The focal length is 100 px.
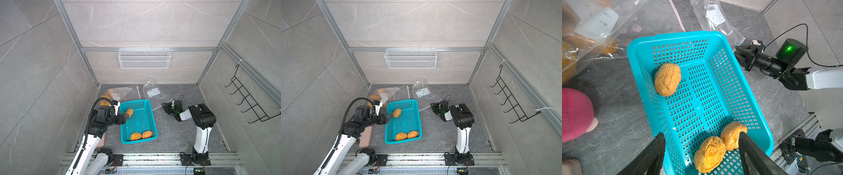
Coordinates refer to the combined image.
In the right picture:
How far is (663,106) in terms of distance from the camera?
27.5cm

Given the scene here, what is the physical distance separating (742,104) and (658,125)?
0.24 metres

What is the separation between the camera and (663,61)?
0.917 feet

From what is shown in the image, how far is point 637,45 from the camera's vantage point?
19.8 centimetres

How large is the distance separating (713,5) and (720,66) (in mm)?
355

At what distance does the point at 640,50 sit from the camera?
20.8cm

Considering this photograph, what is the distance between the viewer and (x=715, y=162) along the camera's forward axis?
235 mm

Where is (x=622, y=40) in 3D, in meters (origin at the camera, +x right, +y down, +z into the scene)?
(-0.232, -0.117, 0.286)

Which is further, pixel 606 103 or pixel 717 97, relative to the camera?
pixel 717 97

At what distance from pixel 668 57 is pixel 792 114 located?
2.155 ft

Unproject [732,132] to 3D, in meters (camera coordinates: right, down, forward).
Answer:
(0.086, 0.131, 0.278)

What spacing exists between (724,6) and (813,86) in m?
0.53

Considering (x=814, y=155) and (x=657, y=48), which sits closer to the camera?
(x=657, y=48)

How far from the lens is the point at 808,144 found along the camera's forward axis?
1.277ft

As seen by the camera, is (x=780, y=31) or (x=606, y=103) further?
(x=780, y=31)

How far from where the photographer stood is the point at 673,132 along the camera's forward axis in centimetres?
26.7

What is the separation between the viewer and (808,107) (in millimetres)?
625

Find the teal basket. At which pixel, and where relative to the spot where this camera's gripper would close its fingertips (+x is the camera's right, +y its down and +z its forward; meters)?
(671, 35), offset (-0.073, -0.158, 0.139)
